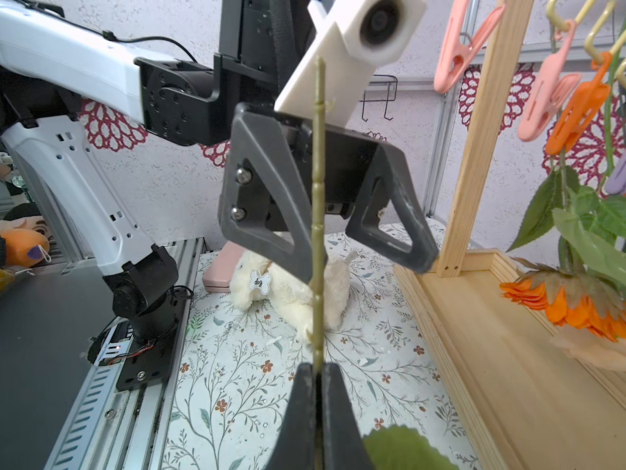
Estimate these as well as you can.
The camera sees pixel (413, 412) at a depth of 359 millimetres.
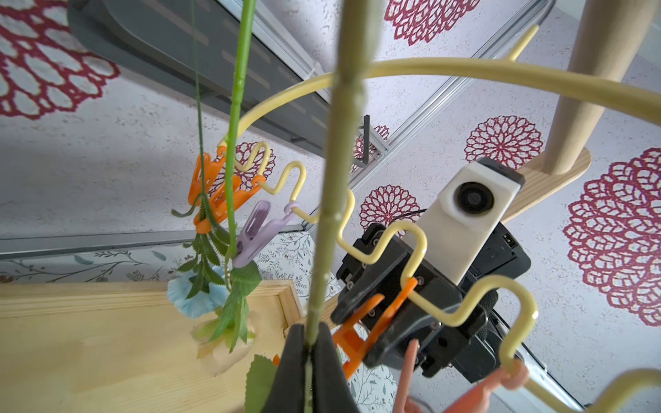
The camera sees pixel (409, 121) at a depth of 747 millimetres.
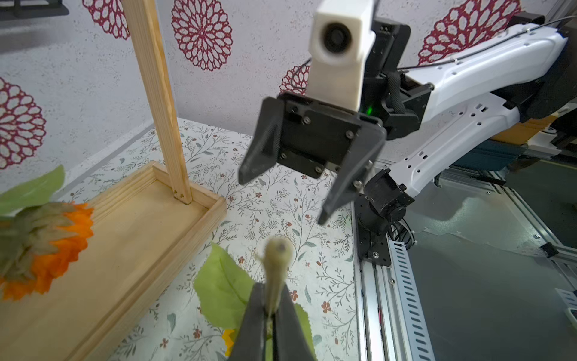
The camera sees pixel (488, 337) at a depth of 381 millimetres.
